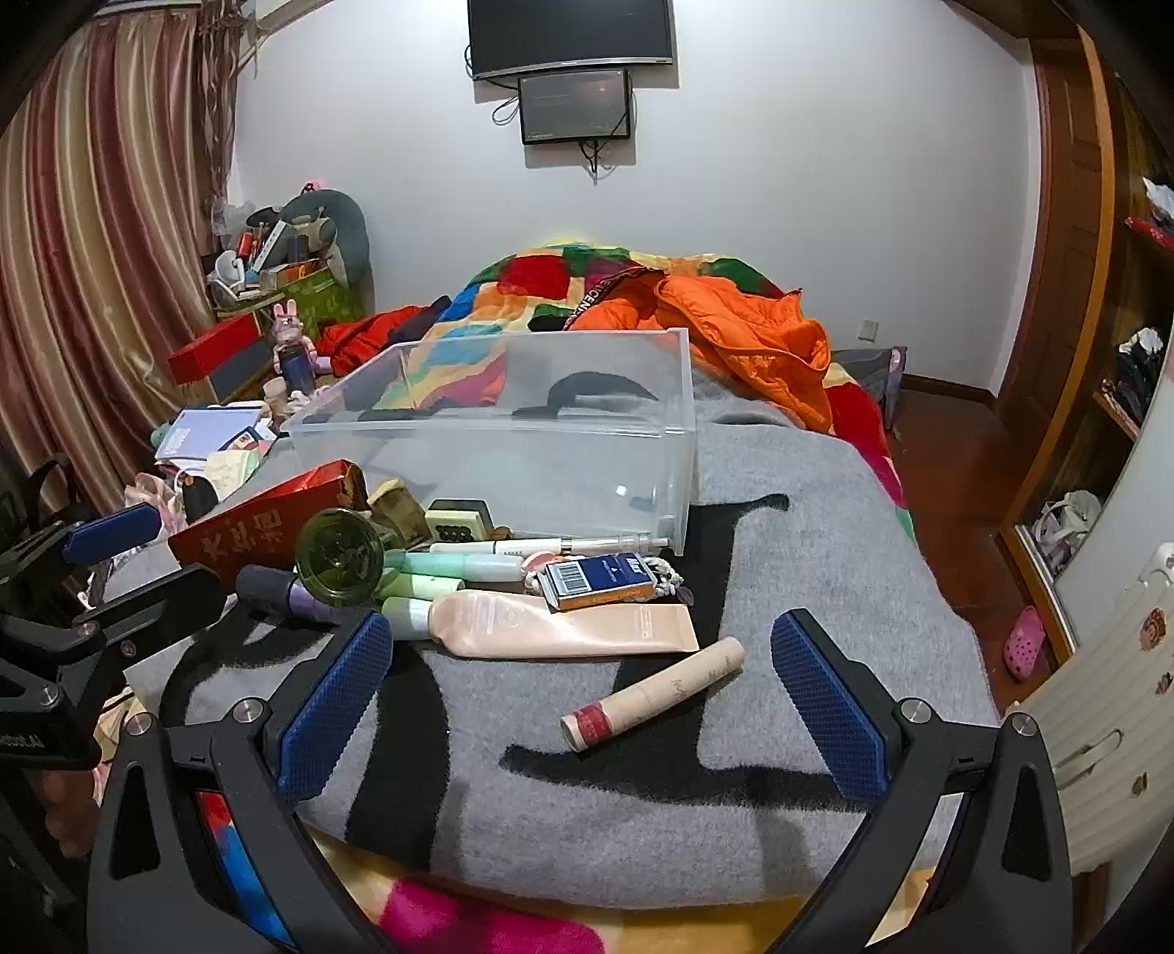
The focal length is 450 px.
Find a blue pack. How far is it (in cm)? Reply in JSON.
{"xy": [599, 580], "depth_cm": 20.9}
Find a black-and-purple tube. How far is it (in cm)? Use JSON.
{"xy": [283, 591], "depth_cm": 19.8}
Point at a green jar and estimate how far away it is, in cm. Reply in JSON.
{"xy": [342, 558], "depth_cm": 16.7}
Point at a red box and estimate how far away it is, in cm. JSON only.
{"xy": [243, 522], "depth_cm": 20.7}
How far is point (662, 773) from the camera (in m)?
0.145
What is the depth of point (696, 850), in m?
0.117
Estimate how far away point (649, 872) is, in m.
0.112
